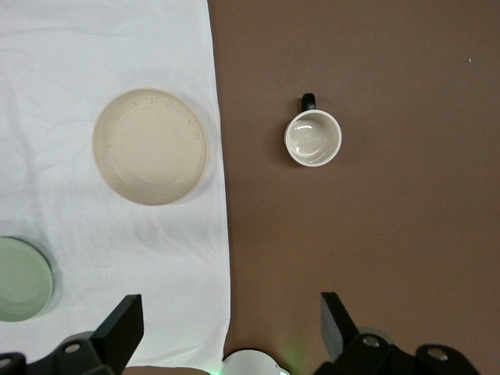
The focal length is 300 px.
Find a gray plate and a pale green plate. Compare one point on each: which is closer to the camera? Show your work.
Gray plate: at (151, 146), depth ≈ 59.3 cm
Pale green plate: at (24, 279), depth ≈ 66.4 cm
Compare the depths: 59.3 < 66.4
Closer to the camera: gray plate
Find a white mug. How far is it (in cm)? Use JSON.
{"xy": [312, 137], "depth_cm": 59.2}
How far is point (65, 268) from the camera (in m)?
0.658
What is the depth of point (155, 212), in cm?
62.6
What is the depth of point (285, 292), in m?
0.663
